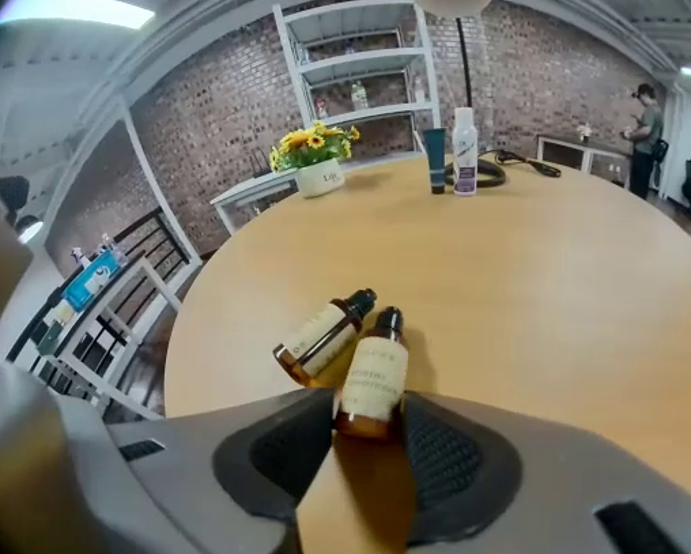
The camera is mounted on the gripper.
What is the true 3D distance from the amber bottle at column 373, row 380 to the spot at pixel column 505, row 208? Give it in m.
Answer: about 0.310 m
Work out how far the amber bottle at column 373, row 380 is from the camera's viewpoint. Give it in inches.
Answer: about 3.8 in
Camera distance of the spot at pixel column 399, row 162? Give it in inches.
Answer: about 25.9 in
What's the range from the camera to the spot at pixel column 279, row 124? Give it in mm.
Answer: about 1862 mm
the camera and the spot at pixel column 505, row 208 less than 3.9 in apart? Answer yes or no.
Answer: no
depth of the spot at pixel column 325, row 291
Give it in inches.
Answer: about 8.0 in
